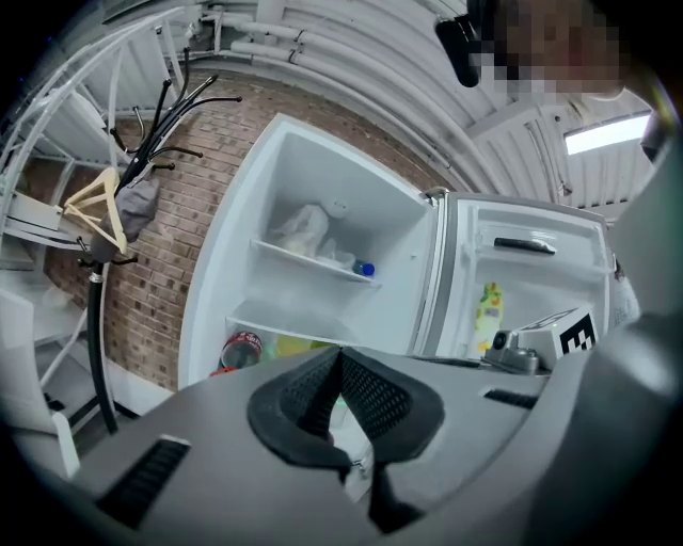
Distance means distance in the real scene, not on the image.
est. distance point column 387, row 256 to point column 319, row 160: 35 centimeters
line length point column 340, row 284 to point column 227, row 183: 78 centimeters
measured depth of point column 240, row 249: 31 centimeters
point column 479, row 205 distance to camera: 30 centimeters
